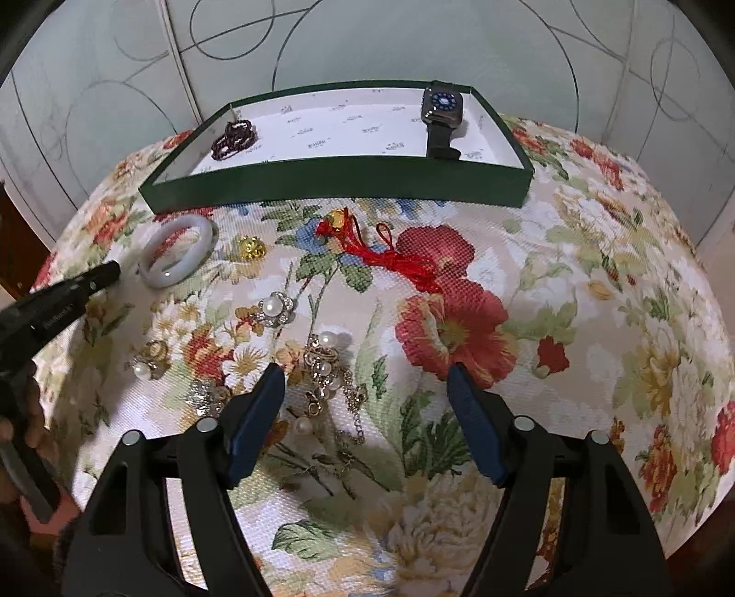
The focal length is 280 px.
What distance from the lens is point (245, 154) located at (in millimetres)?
251

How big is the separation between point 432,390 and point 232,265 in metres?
0.140

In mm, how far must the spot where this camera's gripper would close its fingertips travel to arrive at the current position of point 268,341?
54

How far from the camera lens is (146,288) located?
16.5 cm

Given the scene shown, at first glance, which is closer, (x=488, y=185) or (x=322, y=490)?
(x=322, y=490)

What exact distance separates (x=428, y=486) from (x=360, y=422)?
0.041m

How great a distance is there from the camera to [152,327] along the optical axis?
0.478 ft

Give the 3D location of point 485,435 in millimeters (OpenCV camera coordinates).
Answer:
(37, 43, 74)

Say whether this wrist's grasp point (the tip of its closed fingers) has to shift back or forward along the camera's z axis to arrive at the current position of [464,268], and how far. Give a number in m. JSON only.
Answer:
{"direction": "forward", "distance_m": 0.026}

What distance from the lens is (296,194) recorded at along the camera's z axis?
0.194 meters

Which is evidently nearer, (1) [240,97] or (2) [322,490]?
(2) [322,490]

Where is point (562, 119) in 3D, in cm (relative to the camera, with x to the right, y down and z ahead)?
(31.3, -28.3, 30.3)

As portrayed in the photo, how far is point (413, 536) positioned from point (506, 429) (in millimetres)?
65

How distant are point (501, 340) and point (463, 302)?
0.094ft

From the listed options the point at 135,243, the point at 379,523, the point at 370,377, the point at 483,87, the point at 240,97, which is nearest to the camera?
the point at 379,523

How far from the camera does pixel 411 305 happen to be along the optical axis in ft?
0.474

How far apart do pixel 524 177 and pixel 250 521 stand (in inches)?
9.88

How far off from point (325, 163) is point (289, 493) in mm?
186

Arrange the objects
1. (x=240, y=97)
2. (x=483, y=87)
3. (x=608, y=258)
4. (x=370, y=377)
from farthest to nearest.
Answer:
(x=240, y=97), (x=483, y=87), (x=608, y=258), (x=370, y=377)

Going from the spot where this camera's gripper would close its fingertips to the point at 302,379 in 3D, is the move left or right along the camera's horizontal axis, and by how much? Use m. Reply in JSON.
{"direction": "left", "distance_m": 0.031}

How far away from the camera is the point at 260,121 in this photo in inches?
12.00

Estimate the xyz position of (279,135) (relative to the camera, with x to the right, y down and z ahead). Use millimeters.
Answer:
(-98, -179, 268)

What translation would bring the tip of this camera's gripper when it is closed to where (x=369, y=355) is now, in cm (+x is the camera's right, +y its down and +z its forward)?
(0.0, -0.9, 0.2)

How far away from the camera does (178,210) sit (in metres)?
0.209

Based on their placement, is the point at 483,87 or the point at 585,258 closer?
the point at 585,258

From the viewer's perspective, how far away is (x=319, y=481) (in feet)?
0.329

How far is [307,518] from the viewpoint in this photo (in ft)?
0.298
